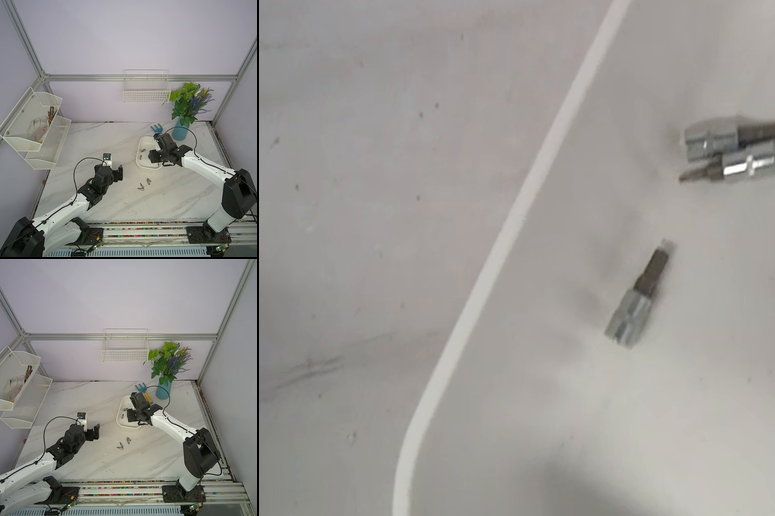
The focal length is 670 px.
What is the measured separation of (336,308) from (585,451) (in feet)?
0.395

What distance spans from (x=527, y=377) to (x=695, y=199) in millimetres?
82

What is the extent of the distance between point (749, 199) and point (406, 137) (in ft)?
0.474

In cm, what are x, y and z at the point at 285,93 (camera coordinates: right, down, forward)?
(-9.5, -6.4, 33.0)

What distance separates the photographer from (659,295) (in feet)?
0.755

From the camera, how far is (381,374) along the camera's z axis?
0.276 meters

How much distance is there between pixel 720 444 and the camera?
20.9 centimetres

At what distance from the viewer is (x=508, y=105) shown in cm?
28.0

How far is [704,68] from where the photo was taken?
0.233 metres

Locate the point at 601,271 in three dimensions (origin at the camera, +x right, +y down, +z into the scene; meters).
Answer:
(0.031, 0.005, 0.230)

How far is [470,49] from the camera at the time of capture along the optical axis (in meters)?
0.294

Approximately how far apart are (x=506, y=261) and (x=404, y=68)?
0.146 meters

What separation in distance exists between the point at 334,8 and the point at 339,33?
12mm

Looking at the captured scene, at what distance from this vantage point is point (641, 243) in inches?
9.25

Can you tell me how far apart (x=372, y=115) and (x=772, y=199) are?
171 millimetres

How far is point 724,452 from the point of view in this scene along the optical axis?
20.8cm

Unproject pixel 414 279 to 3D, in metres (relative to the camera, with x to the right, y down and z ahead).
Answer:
(-0.037, 0.009, 0.279)

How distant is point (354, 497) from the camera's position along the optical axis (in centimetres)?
26.8
